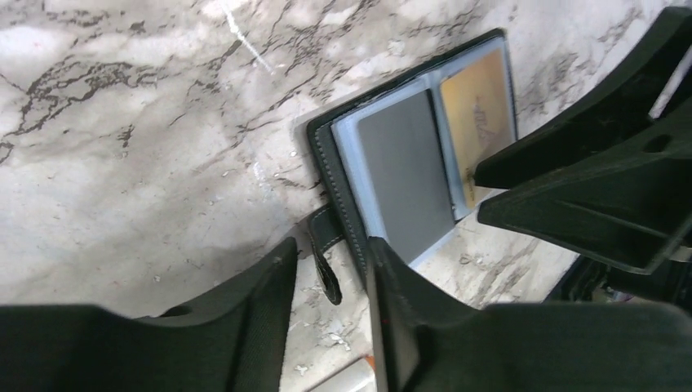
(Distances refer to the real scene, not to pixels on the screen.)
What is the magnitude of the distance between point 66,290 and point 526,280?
12.89 inches

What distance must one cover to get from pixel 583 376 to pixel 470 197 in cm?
20.5

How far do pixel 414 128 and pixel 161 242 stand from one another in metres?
0.128

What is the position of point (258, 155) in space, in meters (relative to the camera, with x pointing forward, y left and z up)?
(0.149, 0.038, 0.019)

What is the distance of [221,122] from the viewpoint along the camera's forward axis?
0.138 metres

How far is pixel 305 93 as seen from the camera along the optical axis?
0.156 metres

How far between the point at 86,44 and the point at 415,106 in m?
0.137

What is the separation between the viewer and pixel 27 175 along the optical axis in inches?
4.20

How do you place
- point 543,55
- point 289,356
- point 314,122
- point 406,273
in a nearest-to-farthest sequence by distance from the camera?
point 406,273 → point 314,122 → point 289,356 → point 543,55

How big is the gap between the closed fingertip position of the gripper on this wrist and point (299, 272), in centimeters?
3.2

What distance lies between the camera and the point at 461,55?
0.201 m

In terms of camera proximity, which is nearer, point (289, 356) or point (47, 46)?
point (47, 46)

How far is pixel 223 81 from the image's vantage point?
135 mm

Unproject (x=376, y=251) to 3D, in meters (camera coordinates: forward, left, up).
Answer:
(0.124, -0.010, -0.018)

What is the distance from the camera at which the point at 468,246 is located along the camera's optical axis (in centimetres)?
25.3

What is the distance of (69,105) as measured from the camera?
11.0 cm

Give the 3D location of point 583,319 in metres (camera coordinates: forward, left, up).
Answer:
(0.033, -0.022, -0.011)

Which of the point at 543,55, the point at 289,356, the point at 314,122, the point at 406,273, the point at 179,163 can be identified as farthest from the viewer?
the point at 543,55

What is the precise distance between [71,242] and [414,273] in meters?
0.112

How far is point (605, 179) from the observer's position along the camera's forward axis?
159mm

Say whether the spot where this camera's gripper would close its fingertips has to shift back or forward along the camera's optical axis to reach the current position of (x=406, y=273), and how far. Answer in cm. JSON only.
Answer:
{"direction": "back", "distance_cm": 4.9}

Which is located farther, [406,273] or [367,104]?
[367,104]

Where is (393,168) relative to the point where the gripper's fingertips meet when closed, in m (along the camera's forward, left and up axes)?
(0.030, -0.030, 0.035)

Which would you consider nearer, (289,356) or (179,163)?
(179,163)

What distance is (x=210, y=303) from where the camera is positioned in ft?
0.261

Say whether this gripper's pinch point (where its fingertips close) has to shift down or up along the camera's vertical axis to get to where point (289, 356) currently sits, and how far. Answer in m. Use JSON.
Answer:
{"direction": "down", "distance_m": 0.060}

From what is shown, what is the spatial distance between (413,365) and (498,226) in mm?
150
